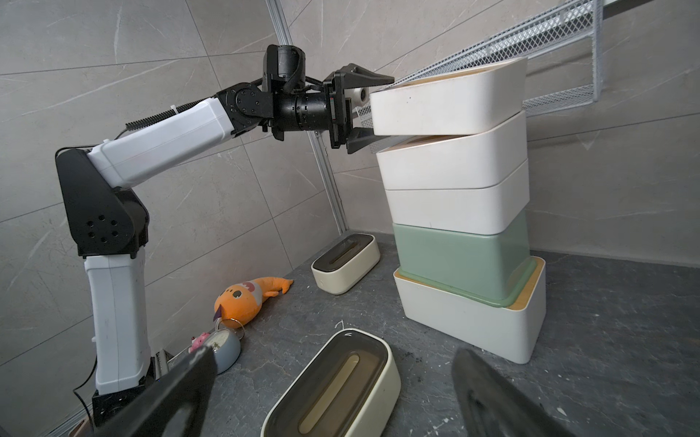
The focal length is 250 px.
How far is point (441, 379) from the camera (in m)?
0.369
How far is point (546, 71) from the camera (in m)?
0.450
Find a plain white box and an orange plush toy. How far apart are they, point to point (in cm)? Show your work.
Plain white box: at (463, 102), depth ≈ 27.0 cm
Orange plush toy: at (239, 302), depth ≈ 61.6 cm
Difference in the image plane ≈ 49.7 cm
Depth difference = 61.6 - 27.0 = 34.6 cm
Distance = √(difference in the image plane² + depth difference²) = √(49.7² + 34.6²) = 60.6 cm
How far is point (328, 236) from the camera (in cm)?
102.9
